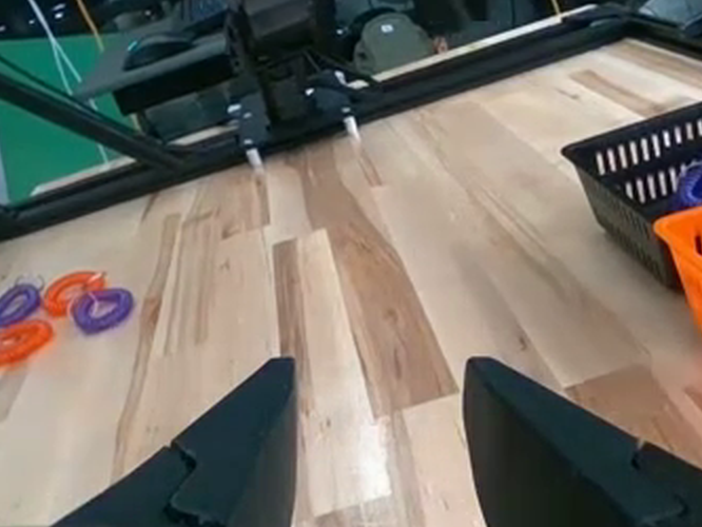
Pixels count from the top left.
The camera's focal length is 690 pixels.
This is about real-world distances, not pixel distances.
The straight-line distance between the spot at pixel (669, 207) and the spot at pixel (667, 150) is 1.6 in.
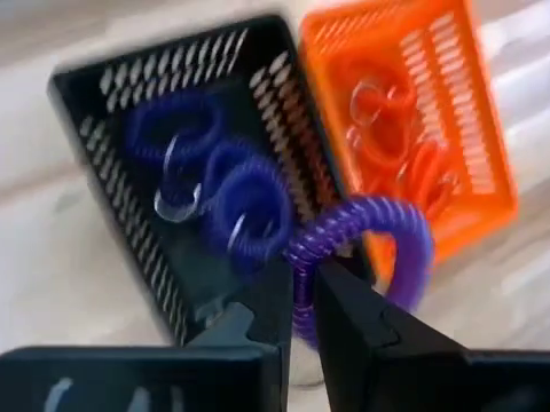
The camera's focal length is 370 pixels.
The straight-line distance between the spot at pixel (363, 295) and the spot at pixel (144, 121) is 6.4 in.
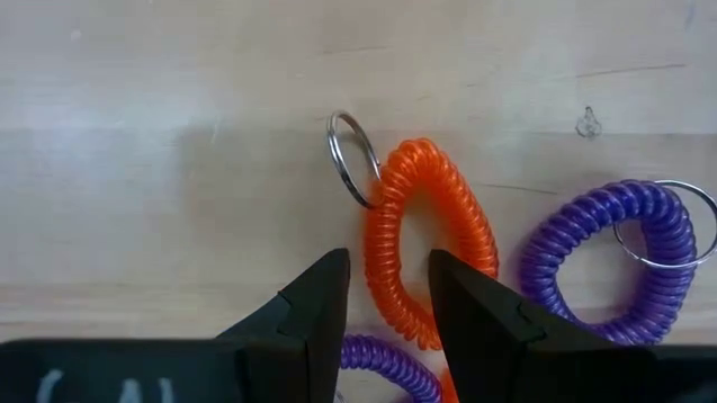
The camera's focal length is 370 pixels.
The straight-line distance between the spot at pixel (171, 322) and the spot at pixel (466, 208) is 3.6 in.
